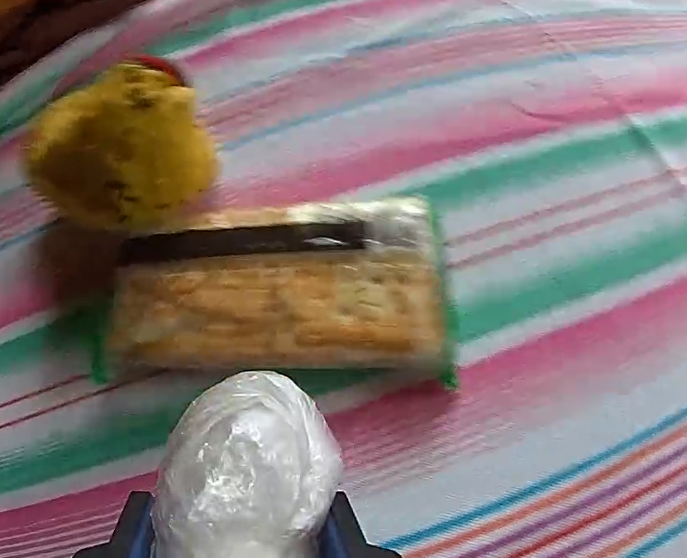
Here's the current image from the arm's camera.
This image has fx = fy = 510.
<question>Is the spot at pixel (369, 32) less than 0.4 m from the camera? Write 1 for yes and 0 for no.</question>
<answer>1</answer>
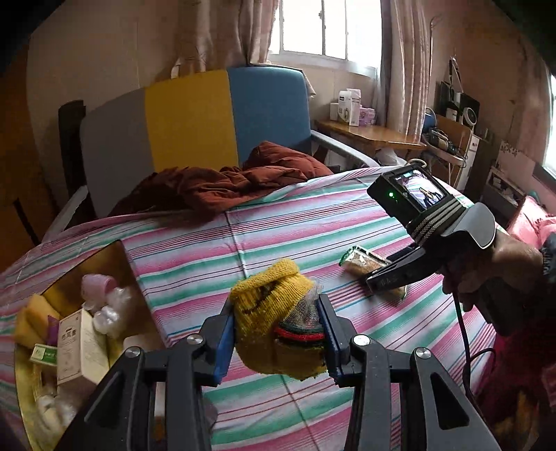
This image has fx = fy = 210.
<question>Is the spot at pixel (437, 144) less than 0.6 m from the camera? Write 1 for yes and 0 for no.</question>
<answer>0</answer>
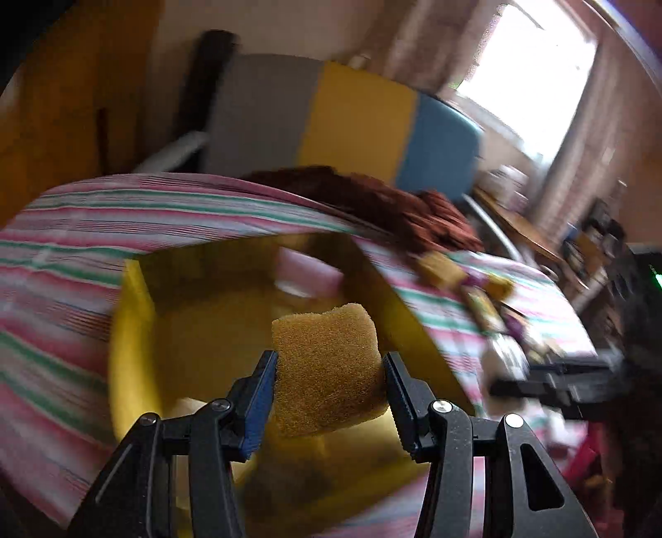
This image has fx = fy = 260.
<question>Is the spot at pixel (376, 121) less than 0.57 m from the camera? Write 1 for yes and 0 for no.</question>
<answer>0</answer>
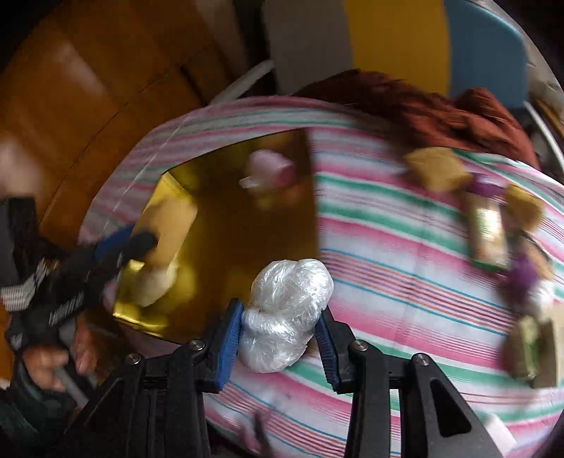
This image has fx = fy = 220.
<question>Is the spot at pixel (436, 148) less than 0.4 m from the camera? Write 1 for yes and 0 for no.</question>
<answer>1</answer>
